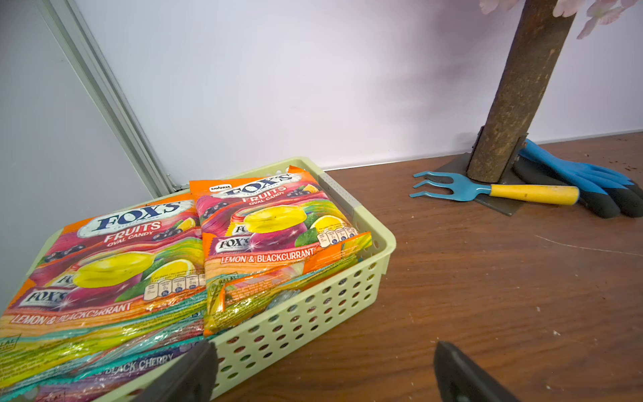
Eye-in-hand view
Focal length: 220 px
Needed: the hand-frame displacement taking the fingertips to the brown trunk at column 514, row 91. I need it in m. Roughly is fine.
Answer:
right by 0.26 / up by 0.09 / forward by 0.28
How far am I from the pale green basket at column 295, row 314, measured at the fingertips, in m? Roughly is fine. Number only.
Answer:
0.08
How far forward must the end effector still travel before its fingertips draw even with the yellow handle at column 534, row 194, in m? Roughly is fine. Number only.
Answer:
0.25
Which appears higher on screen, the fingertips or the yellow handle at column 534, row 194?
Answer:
the yellow handle at column 534, row 194
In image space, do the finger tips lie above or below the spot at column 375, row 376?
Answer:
above
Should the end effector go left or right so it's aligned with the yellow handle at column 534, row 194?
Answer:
right
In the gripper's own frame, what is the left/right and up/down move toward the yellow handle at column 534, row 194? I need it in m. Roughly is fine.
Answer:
right by 0.32 / down by 0.04
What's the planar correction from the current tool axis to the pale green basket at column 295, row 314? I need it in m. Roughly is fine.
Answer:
left by 0.02 / down by 0.05
